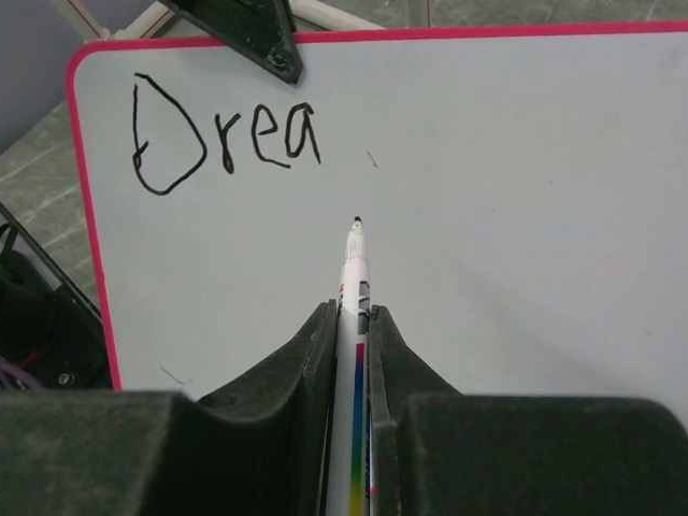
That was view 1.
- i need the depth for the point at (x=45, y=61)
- 609 mm.
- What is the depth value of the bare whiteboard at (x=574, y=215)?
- 252 mm.
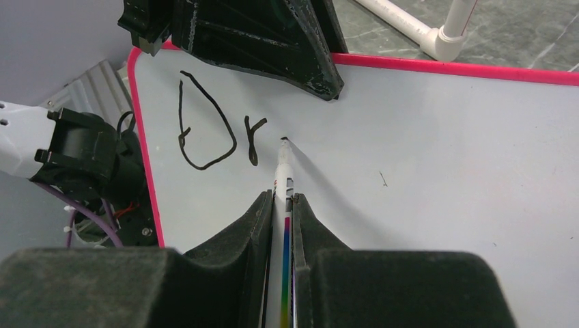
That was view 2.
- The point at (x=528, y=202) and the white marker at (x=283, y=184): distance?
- 128 mm.
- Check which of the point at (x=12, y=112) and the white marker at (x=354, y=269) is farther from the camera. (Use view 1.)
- The point at (x=12, y=112).
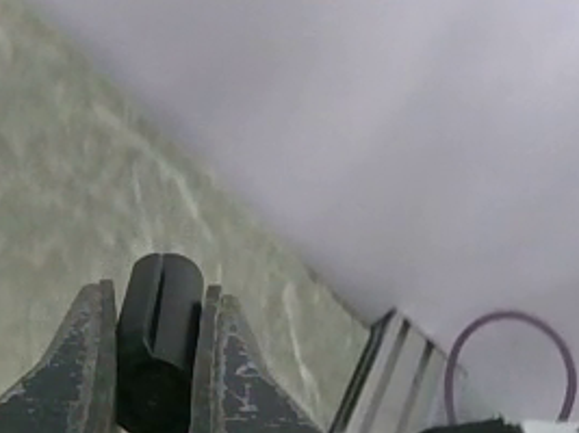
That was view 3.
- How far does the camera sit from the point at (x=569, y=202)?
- 783 mm.
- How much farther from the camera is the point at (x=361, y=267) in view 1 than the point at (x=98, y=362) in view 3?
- 57 mm.
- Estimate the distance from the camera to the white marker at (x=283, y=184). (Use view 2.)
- 148 mm.
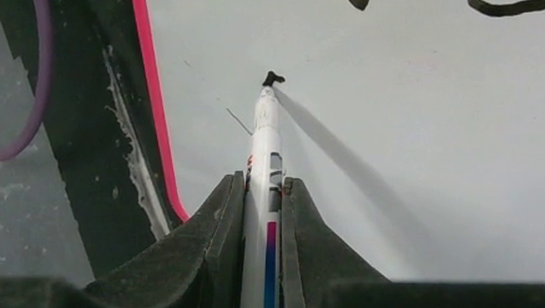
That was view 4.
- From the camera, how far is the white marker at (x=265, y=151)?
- 158 mm.
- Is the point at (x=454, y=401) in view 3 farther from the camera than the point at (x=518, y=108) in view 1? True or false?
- True.
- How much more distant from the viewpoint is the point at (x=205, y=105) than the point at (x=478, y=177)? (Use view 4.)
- 38 mm.
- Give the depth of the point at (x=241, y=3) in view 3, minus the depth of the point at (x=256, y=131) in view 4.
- 622 mm.
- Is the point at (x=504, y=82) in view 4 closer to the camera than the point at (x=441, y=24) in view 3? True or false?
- True.
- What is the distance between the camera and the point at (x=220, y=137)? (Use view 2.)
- 204 mm.
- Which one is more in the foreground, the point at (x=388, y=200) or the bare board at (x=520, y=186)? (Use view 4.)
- The bare board at (x=520, y=186).
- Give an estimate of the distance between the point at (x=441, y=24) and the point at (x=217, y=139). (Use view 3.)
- 227 mm.
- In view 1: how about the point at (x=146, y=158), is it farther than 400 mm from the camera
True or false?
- False.
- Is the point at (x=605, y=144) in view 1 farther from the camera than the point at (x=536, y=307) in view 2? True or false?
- True.
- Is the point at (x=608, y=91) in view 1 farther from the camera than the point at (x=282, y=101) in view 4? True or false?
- True.
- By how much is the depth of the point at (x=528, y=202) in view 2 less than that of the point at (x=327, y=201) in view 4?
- 63 mm.
